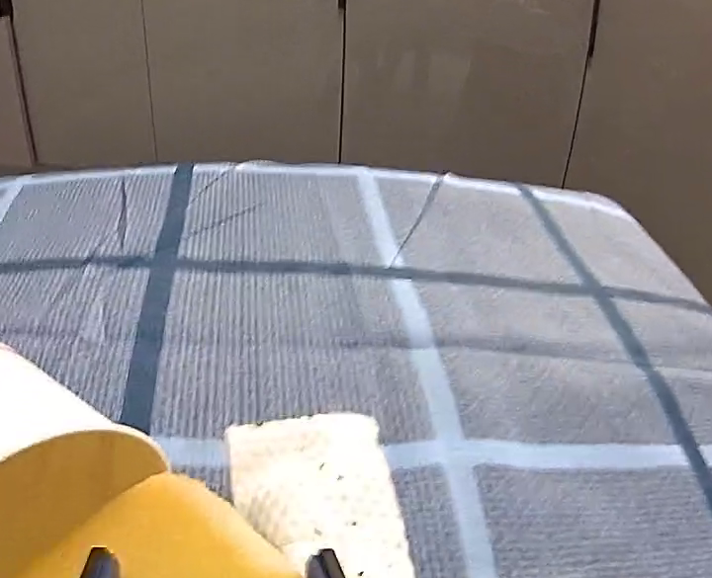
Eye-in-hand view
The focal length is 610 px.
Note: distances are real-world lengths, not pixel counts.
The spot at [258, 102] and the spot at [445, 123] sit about 36.9 centimeters from each other.
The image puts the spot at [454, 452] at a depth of 19.6 centimeters.
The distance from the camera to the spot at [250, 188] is 33.4 centimeters.
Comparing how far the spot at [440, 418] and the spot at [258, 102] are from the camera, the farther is the spot at [258, 102].
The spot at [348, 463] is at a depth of 16.3 centimeters.
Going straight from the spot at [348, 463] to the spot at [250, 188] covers 20.8 centimeters.
